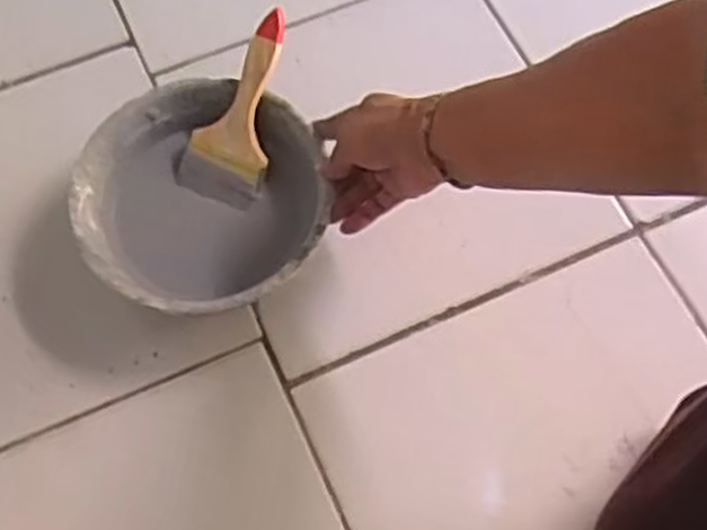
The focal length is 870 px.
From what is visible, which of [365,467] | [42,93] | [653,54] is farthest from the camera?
[42,93]

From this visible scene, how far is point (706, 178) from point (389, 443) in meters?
0.318

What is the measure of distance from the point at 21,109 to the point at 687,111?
56.7 cm

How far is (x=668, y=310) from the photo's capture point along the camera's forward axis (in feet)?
2.225

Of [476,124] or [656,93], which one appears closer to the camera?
[656,93]

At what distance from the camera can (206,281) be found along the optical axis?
0.697m

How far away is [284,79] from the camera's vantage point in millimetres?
795

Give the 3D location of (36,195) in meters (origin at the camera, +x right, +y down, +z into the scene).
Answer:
(-0.267, -0.058, 0.736)

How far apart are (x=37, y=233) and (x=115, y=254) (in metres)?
0.113

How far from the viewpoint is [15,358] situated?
676mm

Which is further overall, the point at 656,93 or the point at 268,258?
the point at 268,258

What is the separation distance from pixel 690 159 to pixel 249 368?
374mm

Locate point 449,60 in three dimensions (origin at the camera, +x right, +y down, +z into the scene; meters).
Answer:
(0.087, -0.186, 0.787)

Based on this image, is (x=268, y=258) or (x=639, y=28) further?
(x=268, y=258)

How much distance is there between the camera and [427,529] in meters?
0.633

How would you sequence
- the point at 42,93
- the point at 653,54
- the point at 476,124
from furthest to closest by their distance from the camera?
the point at 42,93 → the point at 476,124 → the point at 653,54

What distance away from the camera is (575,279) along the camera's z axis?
0.694 m

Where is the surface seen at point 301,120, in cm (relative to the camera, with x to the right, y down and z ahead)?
(-4.1, -11.5, 68.8)

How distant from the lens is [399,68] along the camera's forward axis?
2.601 ft

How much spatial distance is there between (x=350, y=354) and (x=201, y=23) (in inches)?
15.52

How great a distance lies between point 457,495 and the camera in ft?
2.091

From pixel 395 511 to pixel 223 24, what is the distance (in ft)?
1.670

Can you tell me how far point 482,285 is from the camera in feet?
2.329
